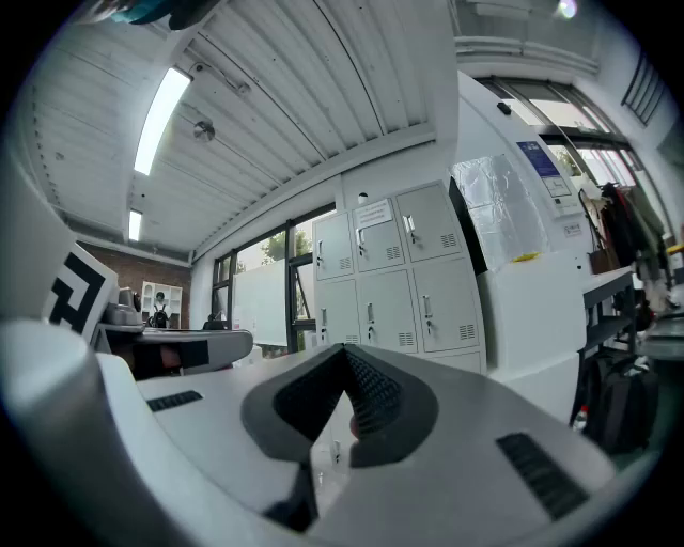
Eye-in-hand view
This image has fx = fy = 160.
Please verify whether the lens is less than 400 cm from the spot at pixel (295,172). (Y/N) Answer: Y
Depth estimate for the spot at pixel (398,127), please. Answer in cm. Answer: 135.2 cm
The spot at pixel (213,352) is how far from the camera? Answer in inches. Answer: 3.8 in
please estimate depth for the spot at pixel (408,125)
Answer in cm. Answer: 131.7 cm
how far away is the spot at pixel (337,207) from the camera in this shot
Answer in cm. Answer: 165.9 cm
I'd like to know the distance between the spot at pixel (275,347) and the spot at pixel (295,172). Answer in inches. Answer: 98.4 in
